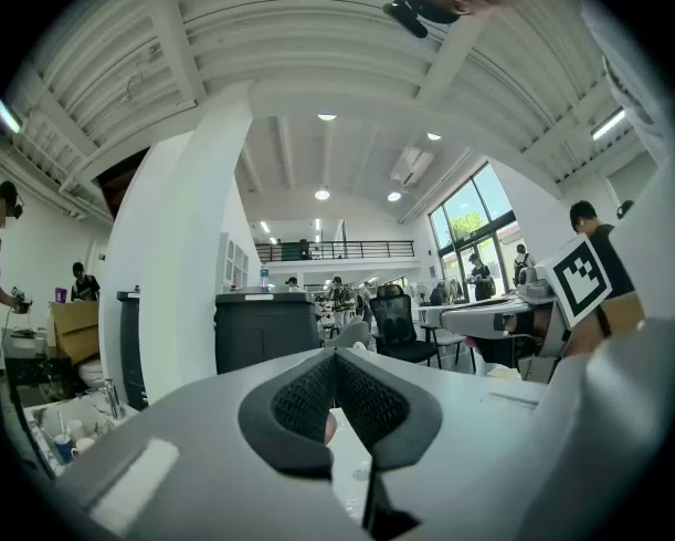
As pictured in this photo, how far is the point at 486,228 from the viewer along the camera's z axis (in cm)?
378.3

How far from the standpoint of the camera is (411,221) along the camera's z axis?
21.846 ft

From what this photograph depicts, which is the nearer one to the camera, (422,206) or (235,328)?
(235,328)

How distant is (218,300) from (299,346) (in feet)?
1.439

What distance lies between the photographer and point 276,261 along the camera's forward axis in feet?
18.522

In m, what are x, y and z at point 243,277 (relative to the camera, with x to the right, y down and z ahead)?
(-1.447, 0.108, 2.373)

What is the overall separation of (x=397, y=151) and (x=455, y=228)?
3232 millimetres

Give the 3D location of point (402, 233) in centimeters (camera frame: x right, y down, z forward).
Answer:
(275.5, -153.5, 667.4)

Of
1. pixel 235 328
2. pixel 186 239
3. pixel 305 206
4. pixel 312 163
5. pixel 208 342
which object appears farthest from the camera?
pixel 305 206

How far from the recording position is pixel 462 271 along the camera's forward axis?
16.000 feet

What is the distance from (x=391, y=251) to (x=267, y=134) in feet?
18.976

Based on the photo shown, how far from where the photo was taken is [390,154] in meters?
4.399

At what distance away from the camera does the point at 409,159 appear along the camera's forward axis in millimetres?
4370

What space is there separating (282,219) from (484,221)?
6.538 metres

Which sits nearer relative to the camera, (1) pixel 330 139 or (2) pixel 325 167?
(1) pixel 330 139

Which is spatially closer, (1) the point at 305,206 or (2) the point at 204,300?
(2) the point at 204,300

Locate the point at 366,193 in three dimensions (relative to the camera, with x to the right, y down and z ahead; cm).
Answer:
(110.5, -297.0, 597.8)

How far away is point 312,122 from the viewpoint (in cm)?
345.6

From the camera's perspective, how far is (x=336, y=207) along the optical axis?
603.2cm

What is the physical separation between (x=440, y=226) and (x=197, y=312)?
702.1 cm

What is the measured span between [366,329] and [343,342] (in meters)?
0.242

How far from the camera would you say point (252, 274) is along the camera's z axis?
2.868 meters

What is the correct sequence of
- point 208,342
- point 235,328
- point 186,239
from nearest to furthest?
point 186,239, point 208,342, point 235,328
